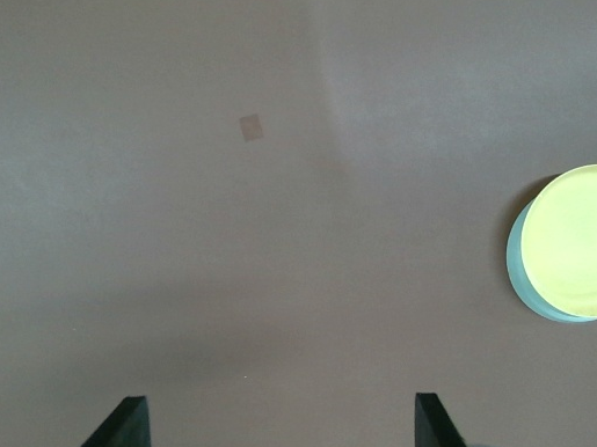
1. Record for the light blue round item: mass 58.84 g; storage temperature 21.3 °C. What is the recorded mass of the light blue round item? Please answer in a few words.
58.84 g
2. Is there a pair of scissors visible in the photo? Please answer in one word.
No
3. How far back from the lens is the surface at [139, 127]?
0.56 m
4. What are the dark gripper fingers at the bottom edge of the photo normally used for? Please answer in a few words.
Grasping and holding objects
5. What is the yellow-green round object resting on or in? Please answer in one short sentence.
The yellow-green round object is on or in a light blue round object.
6. How far away does the green plate @ [596, 240] sit from the point where this was shot?
0.54 m
7. Looking at this photo, what's the depth of the surface at [344, 379]?
0.58 m
